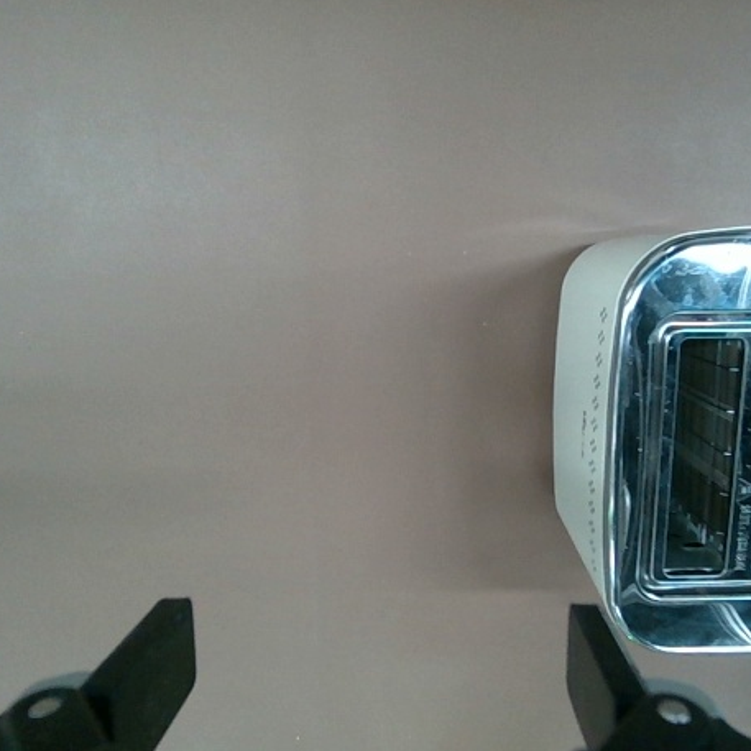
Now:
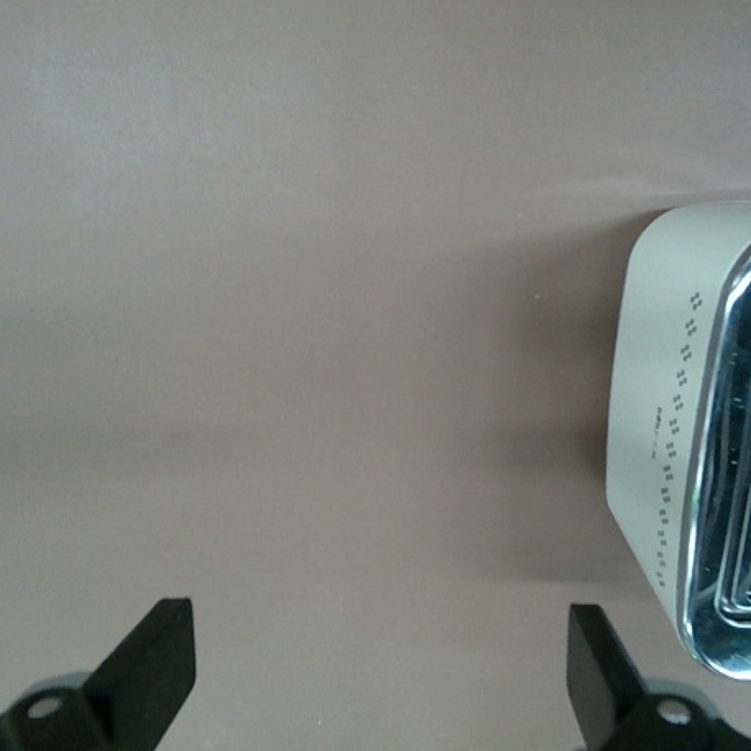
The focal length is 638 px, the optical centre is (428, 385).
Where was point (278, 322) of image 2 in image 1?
[253, 353]
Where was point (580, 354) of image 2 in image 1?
[526, 374]
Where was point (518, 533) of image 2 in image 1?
[478, 543]
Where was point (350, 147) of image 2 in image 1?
[314, 197]
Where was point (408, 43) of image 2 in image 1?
[362, 109]
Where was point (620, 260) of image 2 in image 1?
[555, 288]
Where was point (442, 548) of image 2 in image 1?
[409, 559]
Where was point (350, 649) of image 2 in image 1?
[326, 662]
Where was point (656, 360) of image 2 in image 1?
[581, 371]
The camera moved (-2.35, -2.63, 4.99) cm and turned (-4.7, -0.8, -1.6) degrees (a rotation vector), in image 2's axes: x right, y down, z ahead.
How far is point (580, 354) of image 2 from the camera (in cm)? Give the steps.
Same point in image 1: (526, 374)
Lens distortion: small
Corrected for the turn = (526, 374) rotated by (4.7, 0.8, 1.6) degrees = (537, 324)
Parallax in x = 537 - 580 = -43 px
Pixels from centre = 537 - 428 = 109 px
Depth = (focal length * move right - pixels from centre * move ahead) / parallax = (638 * (-2.35) - 109 * 4.99) / (-43) = (-1499.3 - 543.91) / (-43) = -2043.21 / (-43) = 47.5 cm
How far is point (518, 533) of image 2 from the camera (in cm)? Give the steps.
Same point in image 1: (478, 543)
Lens distortion: small
Corrected for the turn = (478, 543) rotated by (4.7, 0.8, 1.6) degrees = (482, 490)
Parallax in y = 490 - 533 = -43 px
Pixels from centre = 490 - 385 = 105 px
Depth = (focal length * move down - pixels from centre * move ahead) / parallax = (638 * (-2.63) - 105 * 4.99) / (-43) = (-1677.94 - 523.95) / (-43) = -2201.89 / (-43) = 51.2 cm
